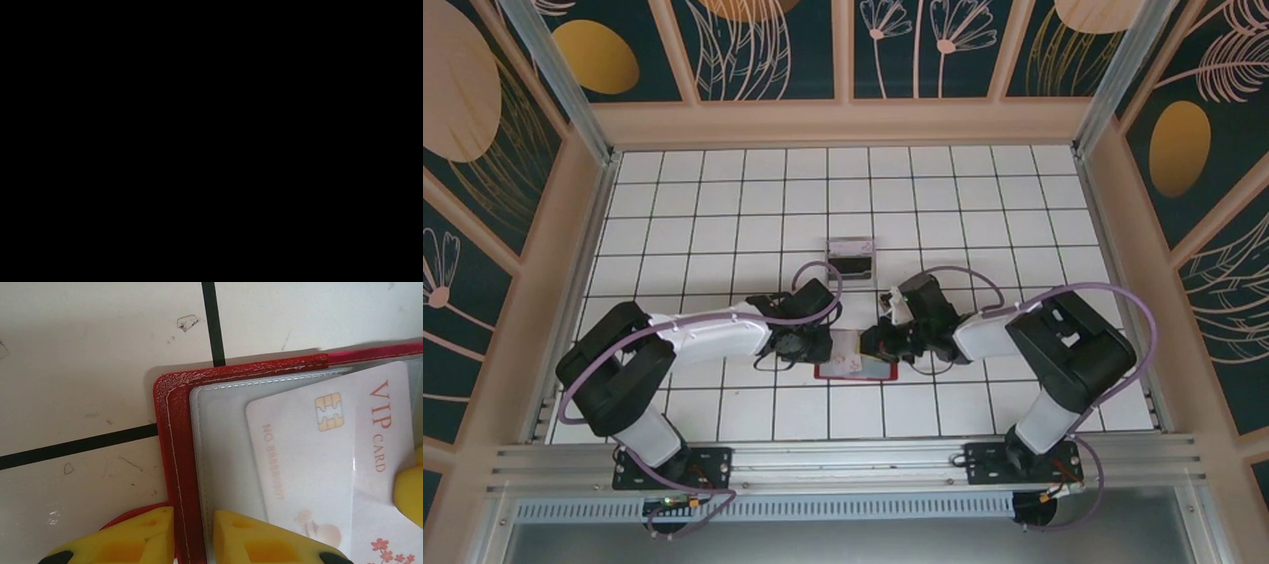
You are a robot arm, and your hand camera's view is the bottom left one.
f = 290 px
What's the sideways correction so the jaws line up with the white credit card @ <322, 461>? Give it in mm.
right by 42 mm
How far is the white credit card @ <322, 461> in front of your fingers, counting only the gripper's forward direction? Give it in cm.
0.9 cm
